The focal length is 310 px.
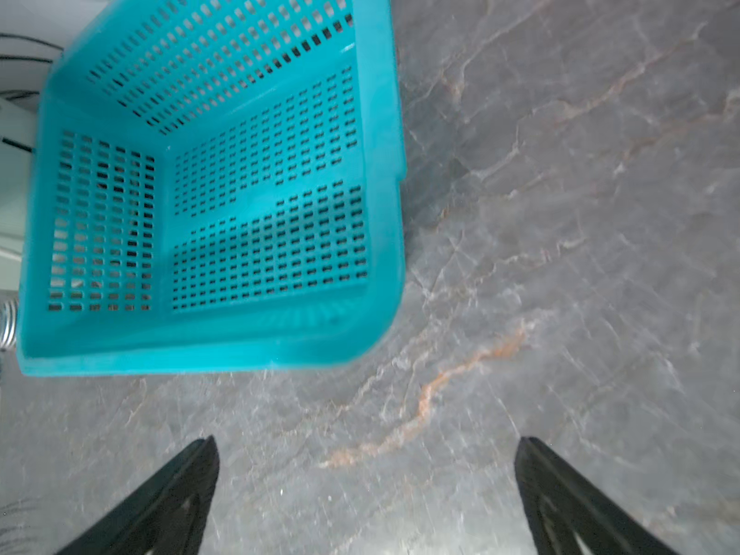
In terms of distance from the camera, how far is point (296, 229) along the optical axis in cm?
26.6

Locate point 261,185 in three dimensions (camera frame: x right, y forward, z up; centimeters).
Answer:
(-10.2, 28.8, 8.0)

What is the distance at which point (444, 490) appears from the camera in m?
0.194

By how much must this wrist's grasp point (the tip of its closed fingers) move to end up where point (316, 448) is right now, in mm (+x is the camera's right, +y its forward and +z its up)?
(-41, 143, -72)

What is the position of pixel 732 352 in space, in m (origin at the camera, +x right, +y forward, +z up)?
(0.167, 0.144, -0.032)

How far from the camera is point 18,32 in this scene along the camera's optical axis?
0.909 feet

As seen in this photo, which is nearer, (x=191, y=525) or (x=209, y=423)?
(x=191, y=525)

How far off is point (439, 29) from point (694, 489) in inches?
11.46

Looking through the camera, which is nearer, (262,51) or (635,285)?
(635,285)

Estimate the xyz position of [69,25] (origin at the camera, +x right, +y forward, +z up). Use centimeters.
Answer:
(-27.5, 28.0, 21.5)

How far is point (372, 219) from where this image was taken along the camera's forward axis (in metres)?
0.117

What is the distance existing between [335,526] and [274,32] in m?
0.360

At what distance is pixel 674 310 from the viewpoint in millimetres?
155

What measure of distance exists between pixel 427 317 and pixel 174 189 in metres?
0.322

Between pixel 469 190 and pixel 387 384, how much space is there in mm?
135

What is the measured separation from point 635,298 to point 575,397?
0.189 feet

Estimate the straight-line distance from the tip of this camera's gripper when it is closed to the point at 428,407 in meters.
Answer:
0.118

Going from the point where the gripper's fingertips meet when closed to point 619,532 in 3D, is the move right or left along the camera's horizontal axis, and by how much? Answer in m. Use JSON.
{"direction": "right", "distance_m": 0.050}

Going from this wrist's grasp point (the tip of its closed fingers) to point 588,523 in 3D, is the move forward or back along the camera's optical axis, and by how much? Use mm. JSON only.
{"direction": "back", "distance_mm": 28}

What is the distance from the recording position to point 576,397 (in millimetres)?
169

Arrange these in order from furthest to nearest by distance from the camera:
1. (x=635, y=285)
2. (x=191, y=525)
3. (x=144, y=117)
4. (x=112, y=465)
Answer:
(x=112, y=465) > (x=144, y=117) > (x=635, y=285) > (x=191, y=525)

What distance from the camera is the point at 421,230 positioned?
217 millimetres

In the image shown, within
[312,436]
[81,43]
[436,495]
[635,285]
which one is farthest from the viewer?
[81,43]

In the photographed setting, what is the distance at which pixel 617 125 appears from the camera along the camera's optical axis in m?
0.172

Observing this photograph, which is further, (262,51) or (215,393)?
(215,393)

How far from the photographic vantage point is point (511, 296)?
0.188 meters

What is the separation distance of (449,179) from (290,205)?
0.137 meters
